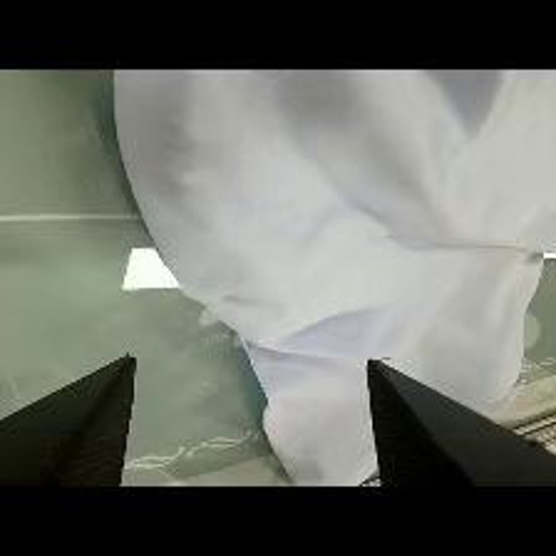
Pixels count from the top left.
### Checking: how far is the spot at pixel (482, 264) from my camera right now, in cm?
30.3

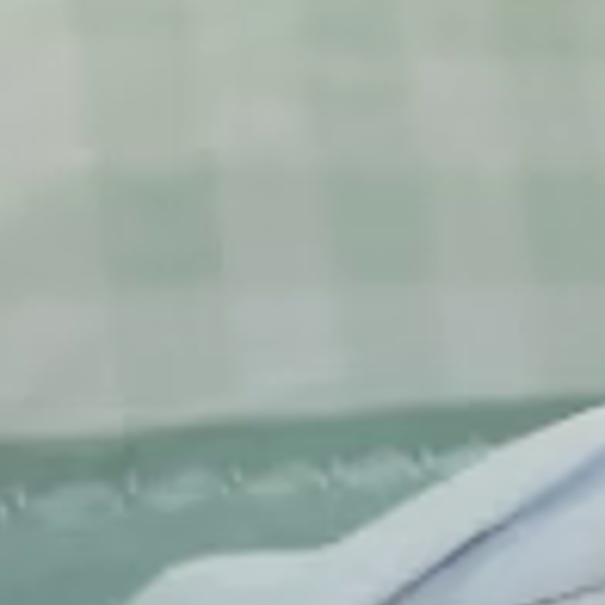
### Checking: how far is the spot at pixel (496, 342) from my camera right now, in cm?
50.3

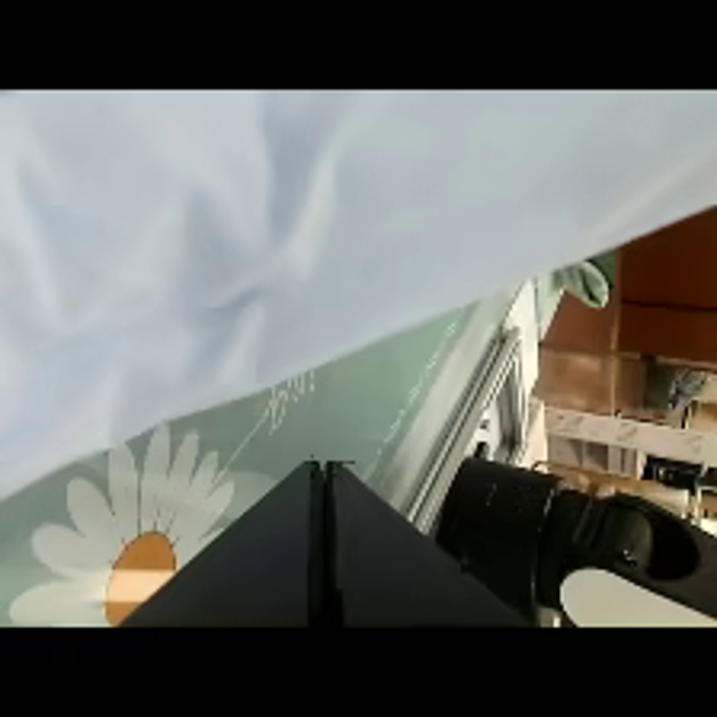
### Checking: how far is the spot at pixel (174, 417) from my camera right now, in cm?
30.7

